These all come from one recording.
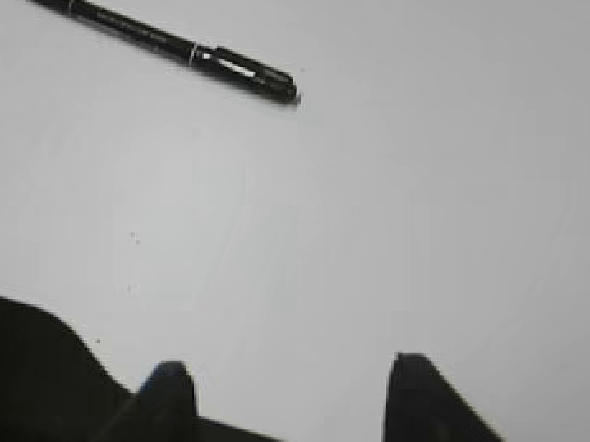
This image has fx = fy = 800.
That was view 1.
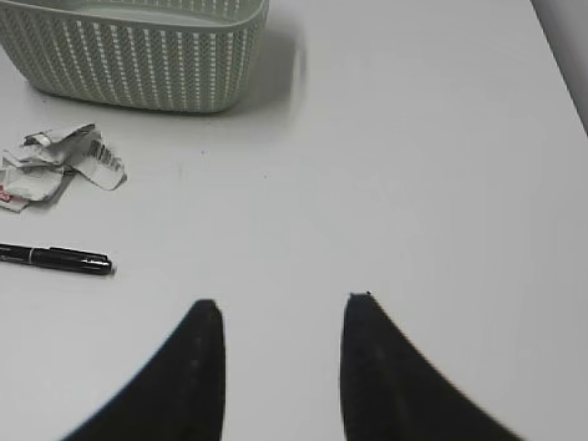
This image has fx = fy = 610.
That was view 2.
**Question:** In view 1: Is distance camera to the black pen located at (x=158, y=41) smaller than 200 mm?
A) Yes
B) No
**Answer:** B

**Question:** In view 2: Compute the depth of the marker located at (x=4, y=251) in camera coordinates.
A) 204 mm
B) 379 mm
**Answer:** B

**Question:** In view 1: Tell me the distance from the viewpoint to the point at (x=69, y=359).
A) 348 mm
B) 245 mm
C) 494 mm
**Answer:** A

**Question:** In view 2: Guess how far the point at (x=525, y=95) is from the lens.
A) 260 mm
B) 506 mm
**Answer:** B

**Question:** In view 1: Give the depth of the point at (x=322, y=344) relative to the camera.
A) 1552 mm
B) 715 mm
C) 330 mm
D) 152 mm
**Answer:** C

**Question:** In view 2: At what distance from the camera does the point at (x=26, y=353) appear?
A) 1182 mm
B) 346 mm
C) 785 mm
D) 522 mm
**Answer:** B

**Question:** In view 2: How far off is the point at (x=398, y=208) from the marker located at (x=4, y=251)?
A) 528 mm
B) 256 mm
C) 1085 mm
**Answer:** B

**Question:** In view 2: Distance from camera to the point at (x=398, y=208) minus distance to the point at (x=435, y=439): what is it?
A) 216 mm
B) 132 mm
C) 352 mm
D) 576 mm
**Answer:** C

